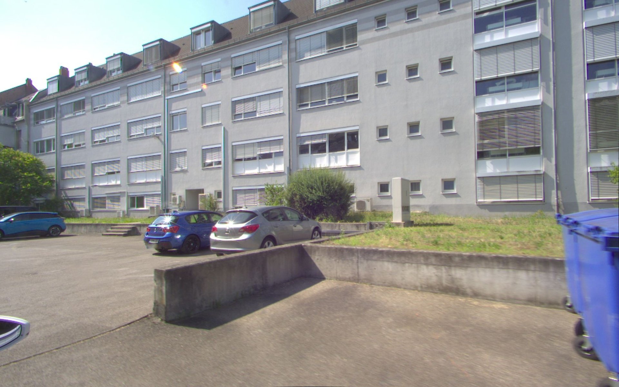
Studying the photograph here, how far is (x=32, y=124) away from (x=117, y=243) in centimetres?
3177

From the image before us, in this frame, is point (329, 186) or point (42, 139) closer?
point (329, 186)

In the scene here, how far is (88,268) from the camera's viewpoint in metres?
8.25

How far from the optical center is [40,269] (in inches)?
331

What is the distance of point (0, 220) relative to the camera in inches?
682

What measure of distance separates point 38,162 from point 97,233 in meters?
17.0

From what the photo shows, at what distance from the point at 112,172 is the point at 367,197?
88.5 ft

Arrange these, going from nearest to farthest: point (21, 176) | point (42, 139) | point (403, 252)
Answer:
point (403, 252)
point (21, 176)
point (42, 139)

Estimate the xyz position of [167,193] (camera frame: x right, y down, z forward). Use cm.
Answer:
(-1149, -48, 2546)

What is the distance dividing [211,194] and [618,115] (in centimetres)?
2251

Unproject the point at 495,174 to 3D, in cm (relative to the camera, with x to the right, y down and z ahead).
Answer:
(898, -117, 1534)

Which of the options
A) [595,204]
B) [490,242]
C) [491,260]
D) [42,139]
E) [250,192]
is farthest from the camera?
[42,139]

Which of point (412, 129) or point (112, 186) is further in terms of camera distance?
point (112, 186)

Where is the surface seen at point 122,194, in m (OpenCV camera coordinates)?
(-16.51, -0.42, 27.95)

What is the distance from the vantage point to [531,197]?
48.5 ft

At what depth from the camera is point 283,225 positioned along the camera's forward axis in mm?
9308

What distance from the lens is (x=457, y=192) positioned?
53.1 ft

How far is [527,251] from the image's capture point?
5468mm

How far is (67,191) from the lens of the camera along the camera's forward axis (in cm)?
3187

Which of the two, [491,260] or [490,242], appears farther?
[490,242]

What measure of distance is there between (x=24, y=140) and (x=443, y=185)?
143ft

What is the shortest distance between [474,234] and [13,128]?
4729 centimetres

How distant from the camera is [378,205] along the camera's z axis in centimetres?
1796
